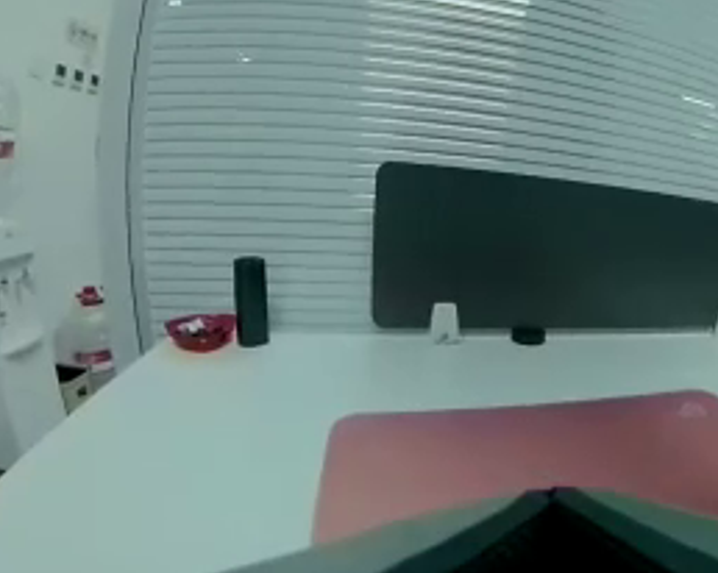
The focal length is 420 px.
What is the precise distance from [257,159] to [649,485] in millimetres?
618

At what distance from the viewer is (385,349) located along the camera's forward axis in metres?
0.59

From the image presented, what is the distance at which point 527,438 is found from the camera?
1.141 ft

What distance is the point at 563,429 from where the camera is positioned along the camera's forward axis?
1.157ft

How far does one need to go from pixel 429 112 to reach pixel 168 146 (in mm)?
381

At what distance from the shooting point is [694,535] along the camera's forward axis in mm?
58

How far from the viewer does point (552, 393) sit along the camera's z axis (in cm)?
43.7

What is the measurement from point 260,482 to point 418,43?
568 millimetres

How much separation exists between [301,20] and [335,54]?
0.07 meters

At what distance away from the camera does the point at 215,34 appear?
59.0 centimetres

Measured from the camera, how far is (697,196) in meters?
0.56

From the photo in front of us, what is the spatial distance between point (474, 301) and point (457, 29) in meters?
0.40

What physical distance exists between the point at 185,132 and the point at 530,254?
20.99 inches

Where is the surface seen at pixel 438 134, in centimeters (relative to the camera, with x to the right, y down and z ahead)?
(10.4, -22.0, 58.9)

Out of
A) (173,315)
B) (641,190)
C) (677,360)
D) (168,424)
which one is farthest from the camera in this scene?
(173,315)

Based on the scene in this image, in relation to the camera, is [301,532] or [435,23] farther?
[435,23]

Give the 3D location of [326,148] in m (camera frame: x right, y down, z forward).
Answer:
(-0.051, -0.193, 0.609)

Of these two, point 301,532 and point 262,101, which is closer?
point 301,532

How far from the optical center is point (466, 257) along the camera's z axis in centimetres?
59.0

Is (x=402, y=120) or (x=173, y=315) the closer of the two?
(x=402, y=120)

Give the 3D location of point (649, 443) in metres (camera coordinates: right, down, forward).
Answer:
(0.254, 0.151, 0.307)

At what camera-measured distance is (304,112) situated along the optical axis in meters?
0.60

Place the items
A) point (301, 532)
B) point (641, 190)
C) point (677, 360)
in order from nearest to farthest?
point (301, 532) → point (677, 360) → point (641, 190)
